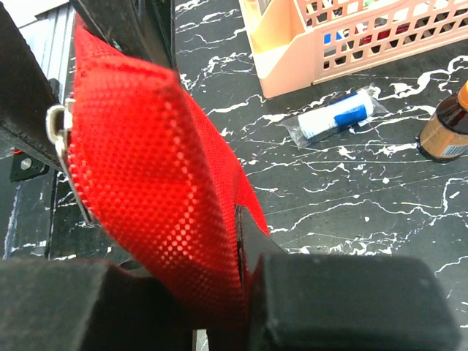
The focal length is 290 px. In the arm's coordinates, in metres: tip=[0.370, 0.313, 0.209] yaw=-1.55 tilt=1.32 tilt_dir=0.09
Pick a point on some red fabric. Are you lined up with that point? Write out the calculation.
Red fabric: at (156, 173)
Spot straight below the gripper: (268, 263)
Offset right in the picture ≈ 0.020 m (as if seen from straight overhead; perspective puts the point's pixel left of the landing spot)
Offset up in the picture ≈ -0.027 m (as if seen from straight overhead; perspective puts the point's pixel above the landing spot)
Picture right, in the arm's axes = (cos(yaw), sin(yaw)) = (cos(-1.55), sin(-1.55)) = (0.021, -1.000)
Picture up, in the arm's axes = (-sin(yaw), cos(yaw)) = (1.000, 0.021)
Move = offset right × picture right + offset up × picture up = 0.020 × (0.021, -1.000) + (-0.027) × (1.000, 0.021) = (-0.027, -0.021) m
New position = tip + move = (0.370, 0.313) + (-0.027, -0.021) = (0.343, 0.292) m
Distance to move = √((-0.027)² + (-0.021)²) = 0.034 m
Lined up (within 0.02 m)? 0.034 ≥ 0.02, so no
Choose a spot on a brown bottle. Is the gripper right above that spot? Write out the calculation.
Brown bottle: at (444, 135)
Spot straight below the gripper: (268, 263)
Offset right in the picture ≈ 0.181 m
Offset up in the picture ≈ 0.099 m
Picture right, in the arm's axes = (cos(yaw), sin(yaw)) = (cos(-1.55), sin(-1.55)) = (0.021, -1.000)
Picture up, in the arm's axes = (-sin(yaw), cos(yaw)) = (1.000, 0.021)
Move = offset right × picture right + offset up × picture up = 0.181 × (0.021, -1.000) + 0.099 × (1.000, 0.021) = (0.103, -0.179) m
New position = tip + move = (0.370, 0.313) + (0.103, -0.179) = (0.473, 0.134) m
Distance to move = √(0.103² + (-0.179)²) = 0.207 m
Lined up (within 0.02 m)? 0.207 ≥ 0.02, so no
